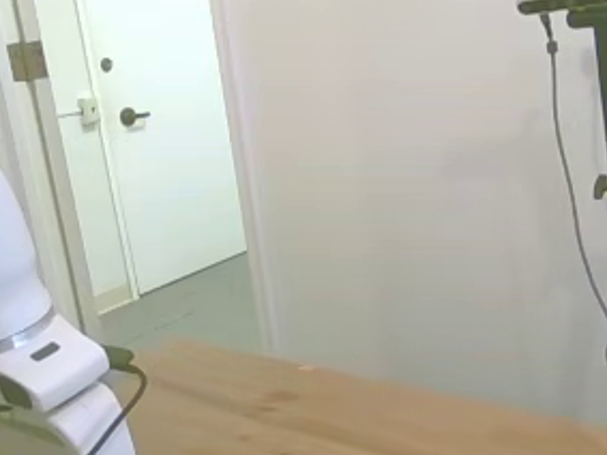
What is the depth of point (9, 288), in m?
0.600
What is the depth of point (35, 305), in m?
0.618
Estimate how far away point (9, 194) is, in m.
0.604
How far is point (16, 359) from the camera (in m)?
0.601
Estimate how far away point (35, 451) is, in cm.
64.7
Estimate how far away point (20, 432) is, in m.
0.650
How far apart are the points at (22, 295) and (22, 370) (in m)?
0.055
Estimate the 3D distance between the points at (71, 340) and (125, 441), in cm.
8.4
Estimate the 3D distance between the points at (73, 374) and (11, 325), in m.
0.059
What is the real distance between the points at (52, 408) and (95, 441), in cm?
3.8
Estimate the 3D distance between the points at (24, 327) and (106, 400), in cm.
8.0
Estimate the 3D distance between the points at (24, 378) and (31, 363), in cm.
1.5
